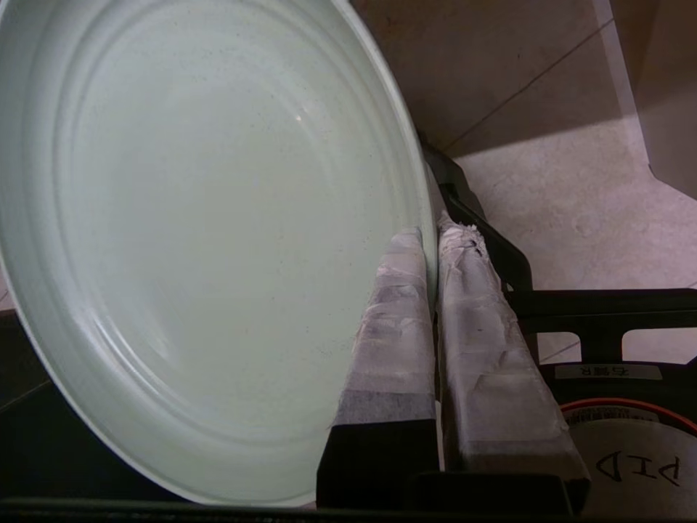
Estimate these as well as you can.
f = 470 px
Input: Would you say pixel <622, 237> is behind pixel <181, 373>, depth-wise, from the camera's view? Return a boolean.
Output: true
Input: Depth estimate for pixel <523, 69>, please. No need to be exact.
Output: 586 millimeters
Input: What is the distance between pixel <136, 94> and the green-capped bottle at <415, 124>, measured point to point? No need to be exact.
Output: I can't tell, because I don't see any green-capped bottle.
